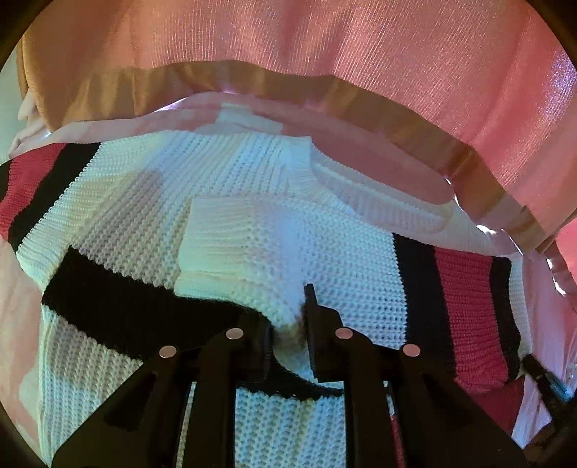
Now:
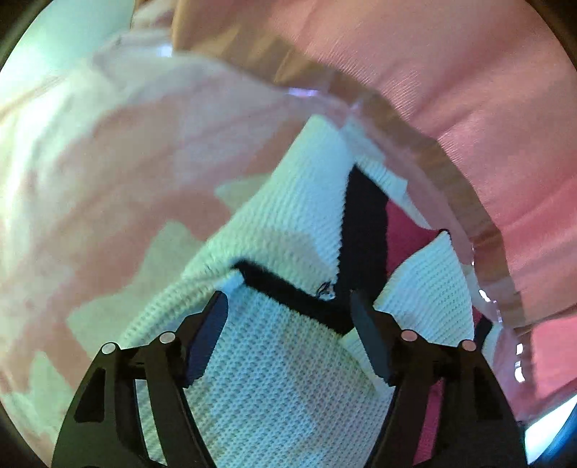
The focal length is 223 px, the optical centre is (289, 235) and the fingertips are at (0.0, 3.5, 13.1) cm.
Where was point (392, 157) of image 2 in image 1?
[291, 122]
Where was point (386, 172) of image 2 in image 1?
[274, 140]
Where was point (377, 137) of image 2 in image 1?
[263, 109]
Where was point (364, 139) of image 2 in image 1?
[252, 118]
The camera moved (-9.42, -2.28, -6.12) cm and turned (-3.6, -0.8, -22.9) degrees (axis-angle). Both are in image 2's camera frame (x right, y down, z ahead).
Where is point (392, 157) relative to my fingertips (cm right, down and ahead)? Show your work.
Same point in image 1: (291, 122)
Lens distortion: too large to triangulate
Estimated depth ≈ 29.0 cm
Right of the camera ≈ 15.1 cm
Down from the camera ≈ -11.5 cm
From the fingertips = (right, down, depth) − fingertips = (15.1, -11.5, 29.0) − (0.0, 3.5, 13.1) = (15.1, -15.0, 15.9) cm
Would the fingertips close on that exact spot? no
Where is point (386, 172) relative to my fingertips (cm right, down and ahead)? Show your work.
Same point in image 1: (274, 140)
Lens distortion: too large to triangulate
Estimated depth ≈ 25.1 cm
Right of the camera ≈ 12.0 cm
Down from the camera ≈ -7.8 cm
From the fingertips = (right, down, depth) − fingertips = (12.0, -7.8, 25.1) − (0.0, 3.5, 13.1) = (12.0, -11.3, 12.0) cm
Would the fingertips close on that exact spot? no
